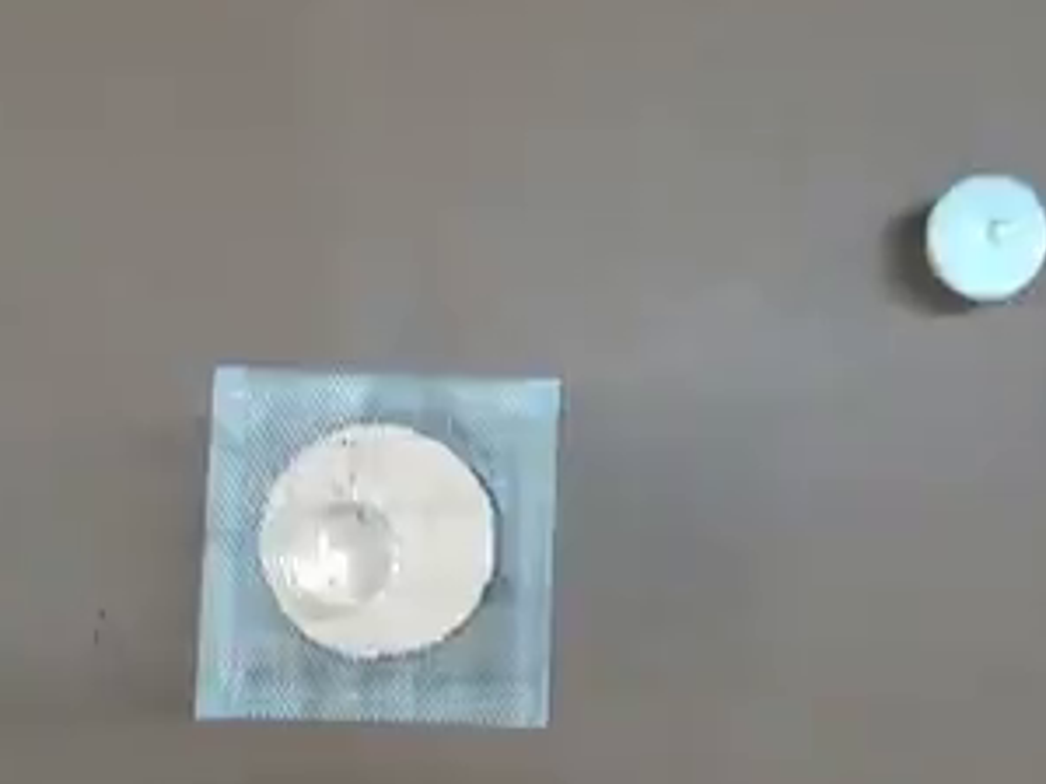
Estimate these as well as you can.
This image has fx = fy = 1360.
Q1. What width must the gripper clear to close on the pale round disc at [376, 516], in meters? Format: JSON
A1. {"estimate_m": 0.083}

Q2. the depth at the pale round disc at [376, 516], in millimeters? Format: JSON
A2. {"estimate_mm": 478}

